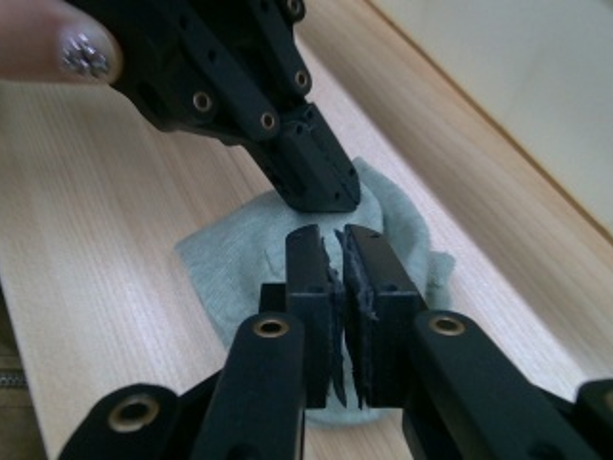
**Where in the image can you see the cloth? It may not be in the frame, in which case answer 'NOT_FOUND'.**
x=227, y=253

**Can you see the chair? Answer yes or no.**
no

